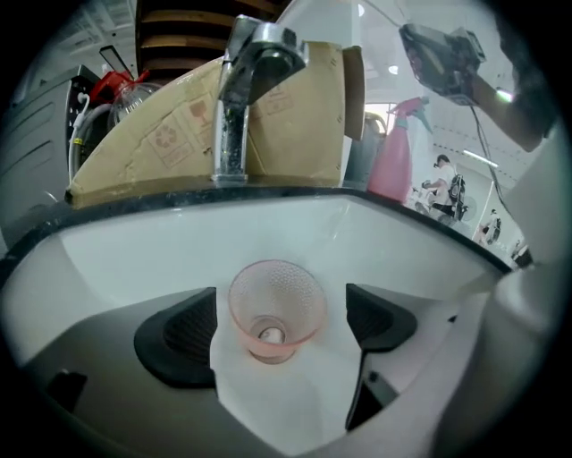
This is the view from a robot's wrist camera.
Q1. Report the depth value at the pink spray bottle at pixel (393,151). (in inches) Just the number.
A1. 7.1

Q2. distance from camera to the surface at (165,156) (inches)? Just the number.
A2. 5.7

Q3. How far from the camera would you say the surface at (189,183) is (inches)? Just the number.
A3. 5.1

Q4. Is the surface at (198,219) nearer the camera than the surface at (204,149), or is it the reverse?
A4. surface at (198,219)

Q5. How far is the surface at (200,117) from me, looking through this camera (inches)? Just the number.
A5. 5.7

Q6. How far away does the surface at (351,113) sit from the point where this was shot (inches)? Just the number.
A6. 11.2

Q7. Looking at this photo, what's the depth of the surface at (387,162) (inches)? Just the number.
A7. 7.6

